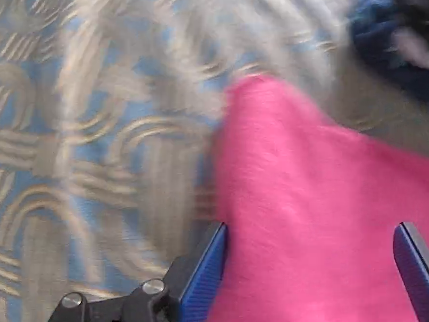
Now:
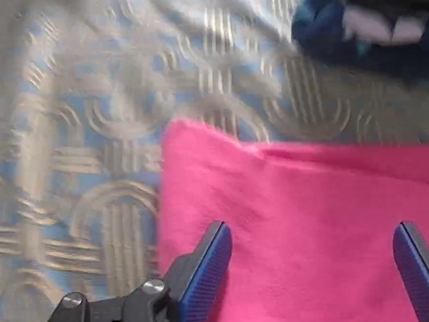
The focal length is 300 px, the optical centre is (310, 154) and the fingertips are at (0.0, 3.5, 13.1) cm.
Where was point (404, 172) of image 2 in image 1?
[417, 176]
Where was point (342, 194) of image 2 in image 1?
[374, 179]
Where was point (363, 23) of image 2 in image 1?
[408, 43]
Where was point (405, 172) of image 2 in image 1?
[418, 176]
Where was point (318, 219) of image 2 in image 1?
[356, 197]
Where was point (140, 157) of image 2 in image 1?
[197, 99]
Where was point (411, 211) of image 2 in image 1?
[418, 210]
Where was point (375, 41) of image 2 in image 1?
[411, 61]
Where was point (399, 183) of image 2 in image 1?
[412, 184]
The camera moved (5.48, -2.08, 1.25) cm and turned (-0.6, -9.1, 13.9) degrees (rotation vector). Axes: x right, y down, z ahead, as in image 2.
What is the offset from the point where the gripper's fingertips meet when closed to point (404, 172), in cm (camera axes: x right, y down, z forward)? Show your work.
Same point in image 1: (417, 176)
Lens distortion: small
Corrected for the turn = (417, 176) rotated by (0.6, 9.1, -13.9) degrees = (476, 140)
Shift in x = 476 − 404 = 72 px
Pixels from centre = 476 − 310 = 166 px
Depth = (focal length × move right − pixels from centre × move ahead) ÷ shift = (300 × 5.48 − 166 × 1.25) ÷ 72 = (1644 − 207.5) ÷ 72 = 1436.5 ÷ 72 = 20.0 cm
Right of the camera ≈ 6.5 cm
Down from the camera ≈ 1.3 cm
Offset = (right, down, depth) − fingertips = (6.5, 1.3, 20.0) − (0.0, 3.5, 13.1) = (6.5, -2.2, 6.9) cm
Would closing now pinch that exact spot? no
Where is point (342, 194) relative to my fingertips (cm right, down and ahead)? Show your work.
Same point in image 1: (374, 179)
Lens distortion: small
Corrected for the turn = (374, 179) rotated by (0.6, 9.1, -13.9) degrees = (430, 154)
Shift in x = 430 − 342 = 88 px
Pixels from centre = 430 − 310 = 120 px
Depth = (focal length × move right − pixels from centre × move ahead) ÷ shift = (300 × 5.48 − 120 × 1.25) ÷ 88 = (1644 − 150) ÷ 88 = 1494 ÷ 88 = 17.0 cm
Right of the camera = (x − centre x) × depth ÷ focal length = (342 − 310) × 17.0 ÷ 300 = 1.8 cm
Down from the camera = (y − centre y) × depth ÷ focal length = (194 − 154) × 17.0 ÷ 300 = 2.3 cm
Offset = (right, down, depth) − fingertips = (1.8, 2.3, 17.0) − (0.0, 3.5, 13.1) = (1.8, -1.2, 3.9) cm
Would closing now pinch that exact spot? no
